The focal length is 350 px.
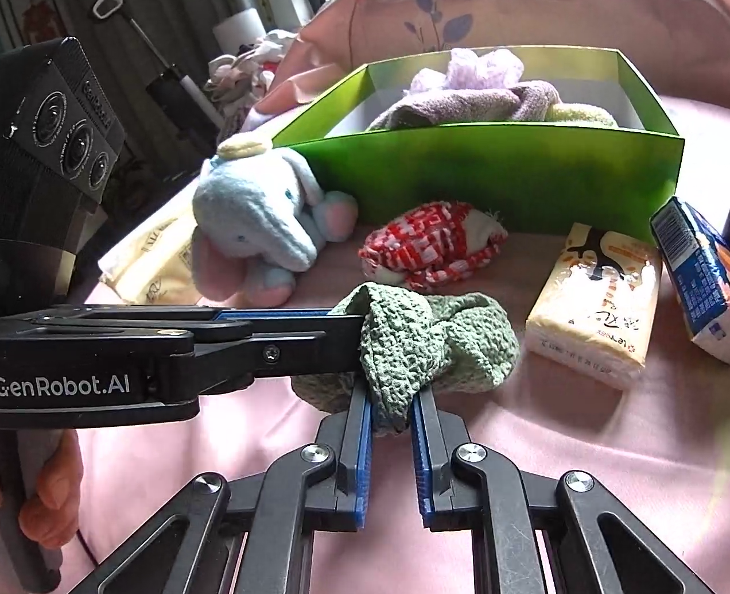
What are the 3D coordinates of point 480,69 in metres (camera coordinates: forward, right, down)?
(0.182, 0.071, -0.144)

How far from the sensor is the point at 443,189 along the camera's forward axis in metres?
0.195

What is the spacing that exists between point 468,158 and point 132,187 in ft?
7.802

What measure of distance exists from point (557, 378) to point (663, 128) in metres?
0.152

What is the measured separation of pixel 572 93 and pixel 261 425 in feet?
1.220

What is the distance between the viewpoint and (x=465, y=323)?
0.116 meters

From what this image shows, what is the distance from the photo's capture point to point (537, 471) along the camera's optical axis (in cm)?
10.9

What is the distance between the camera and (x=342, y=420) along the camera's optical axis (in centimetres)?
9.5

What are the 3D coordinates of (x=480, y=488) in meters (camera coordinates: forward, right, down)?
(0.068, 0.025, 0.043)

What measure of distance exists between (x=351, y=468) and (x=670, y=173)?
0.608 feet

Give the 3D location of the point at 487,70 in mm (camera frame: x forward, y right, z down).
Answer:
(182, 76, -145)

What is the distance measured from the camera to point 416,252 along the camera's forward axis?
16.4 cm

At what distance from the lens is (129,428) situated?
7.34 inches

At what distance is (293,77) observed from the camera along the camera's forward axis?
0.501 meters

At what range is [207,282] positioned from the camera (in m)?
0.190

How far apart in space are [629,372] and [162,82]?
1435mm

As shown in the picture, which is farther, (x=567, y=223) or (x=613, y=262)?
(x=567, y=223)

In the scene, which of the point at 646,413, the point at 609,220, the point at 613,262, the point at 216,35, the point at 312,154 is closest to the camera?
the point at 646,413

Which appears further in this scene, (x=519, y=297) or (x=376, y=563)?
(x=519, y=297)

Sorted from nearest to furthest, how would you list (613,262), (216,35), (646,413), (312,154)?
(646,413), (613,262), (312,154), (216,35)

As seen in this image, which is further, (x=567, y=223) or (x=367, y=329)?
(x=567, y=223)

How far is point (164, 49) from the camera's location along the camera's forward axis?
112.5cm

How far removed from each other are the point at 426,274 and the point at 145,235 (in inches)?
8.47
